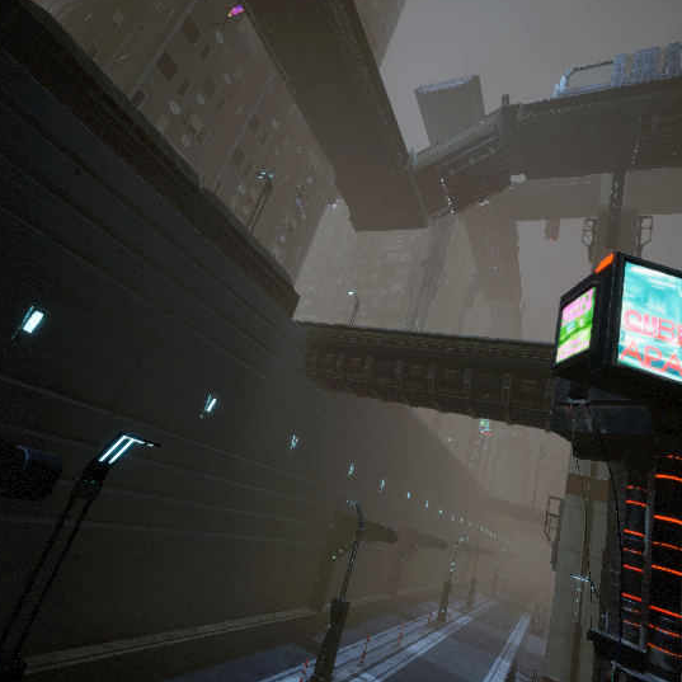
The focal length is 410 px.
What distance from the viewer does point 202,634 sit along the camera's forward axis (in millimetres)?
13969

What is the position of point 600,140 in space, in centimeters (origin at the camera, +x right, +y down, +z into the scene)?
(1544, -1192, 2418)

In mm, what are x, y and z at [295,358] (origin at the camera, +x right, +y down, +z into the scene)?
(-1994, 798, 17880)

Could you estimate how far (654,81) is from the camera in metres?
21.4

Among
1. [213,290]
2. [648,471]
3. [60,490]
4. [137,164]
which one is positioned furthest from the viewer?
[213,290]

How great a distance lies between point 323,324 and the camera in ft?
56.9

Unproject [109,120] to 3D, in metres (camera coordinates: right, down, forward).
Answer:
(-6.12, -5.85, 10.98)

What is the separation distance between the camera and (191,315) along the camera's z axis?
12979 mm

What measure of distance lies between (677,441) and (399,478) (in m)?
28.1

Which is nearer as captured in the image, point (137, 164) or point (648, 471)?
point (648, 471)

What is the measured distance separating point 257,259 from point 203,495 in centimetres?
890

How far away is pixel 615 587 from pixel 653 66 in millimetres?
26260

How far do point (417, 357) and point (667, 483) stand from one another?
1132 centimetres

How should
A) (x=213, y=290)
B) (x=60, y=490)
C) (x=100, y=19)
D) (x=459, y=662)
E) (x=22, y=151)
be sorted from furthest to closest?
(x=100, y=19)
(x=459, y=662)
(x=213, y=290)
(x=60, y=490)
(x=22, y=151)

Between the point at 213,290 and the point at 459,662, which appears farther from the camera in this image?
the point at 459,662

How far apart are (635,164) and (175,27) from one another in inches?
1052

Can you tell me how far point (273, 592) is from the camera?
18.5m

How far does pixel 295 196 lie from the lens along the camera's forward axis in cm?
3197

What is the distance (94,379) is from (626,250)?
28.1 meters

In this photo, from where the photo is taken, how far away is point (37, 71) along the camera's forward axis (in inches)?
377

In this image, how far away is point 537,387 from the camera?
13440 mm

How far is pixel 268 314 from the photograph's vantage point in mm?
16112

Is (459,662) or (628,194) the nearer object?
(459,662)
